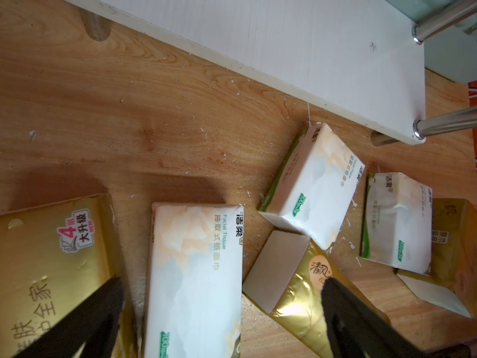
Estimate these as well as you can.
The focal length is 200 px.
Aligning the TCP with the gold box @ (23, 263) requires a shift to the left.
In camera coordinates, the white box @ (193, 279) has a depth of 17.7 cm.
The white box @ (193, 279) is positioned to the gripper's left.
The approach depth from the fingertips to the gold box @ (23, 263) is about 2.4 cm.
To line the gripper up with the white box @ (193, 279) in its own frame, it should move 2.3 cm left and 7.0 cm down.
